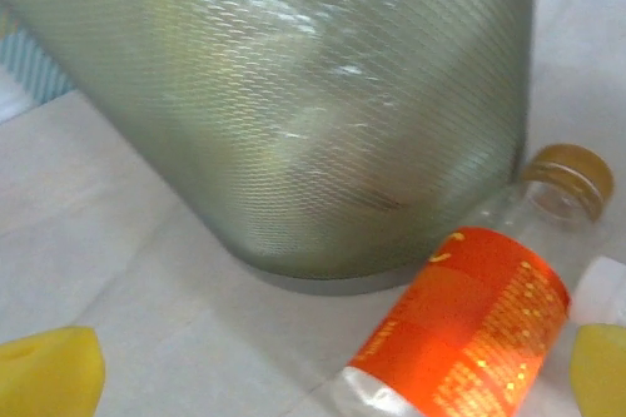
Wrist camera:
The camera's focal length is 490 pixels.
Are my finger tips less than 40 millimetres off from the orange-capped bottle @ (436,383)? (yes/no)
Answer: No.
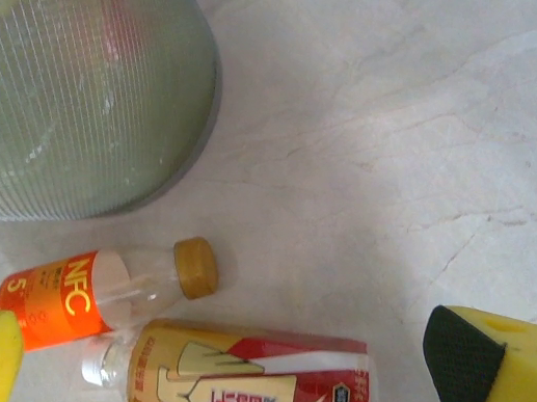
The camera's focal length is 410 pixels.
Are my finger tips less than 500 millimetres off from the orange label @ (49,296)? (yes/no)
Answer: Yes.
